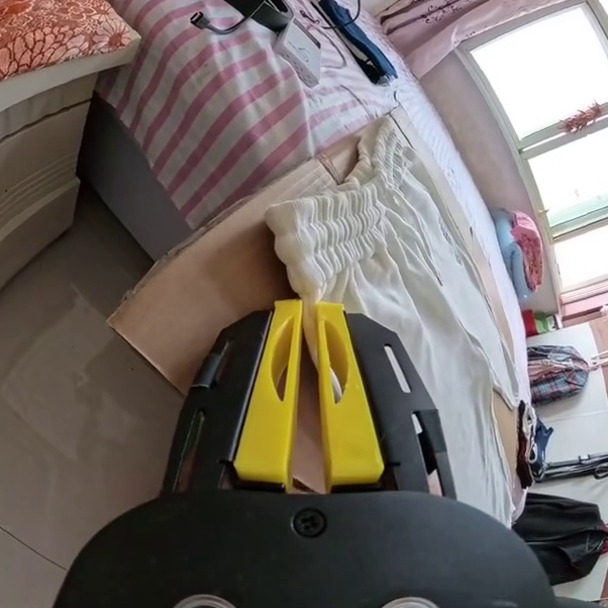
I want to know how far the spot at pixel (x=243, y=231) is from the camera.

240 mm.

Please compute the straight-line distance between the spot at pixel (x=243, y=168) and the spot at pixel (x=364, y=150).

207 mm.

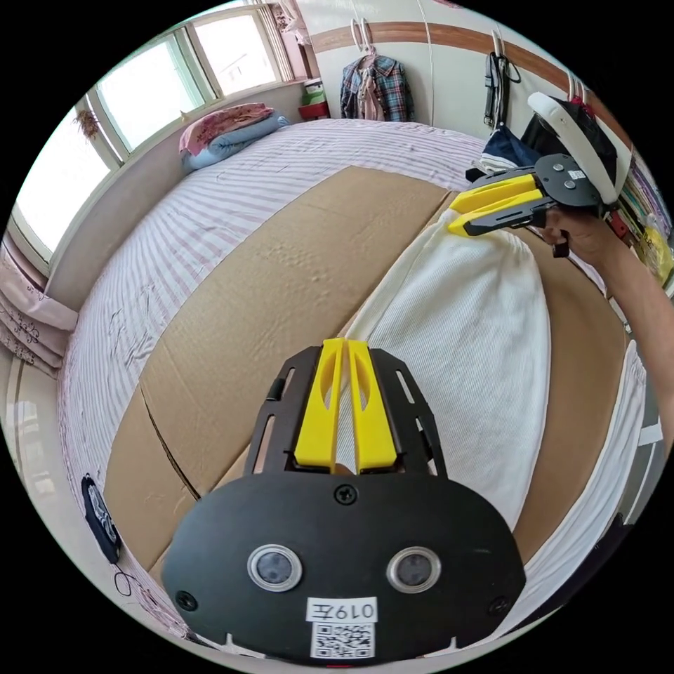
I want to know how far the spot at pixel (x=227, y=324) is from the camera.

228 mm.

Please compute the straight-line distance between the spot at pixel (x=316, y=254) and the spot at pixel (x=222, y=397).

209 mm.

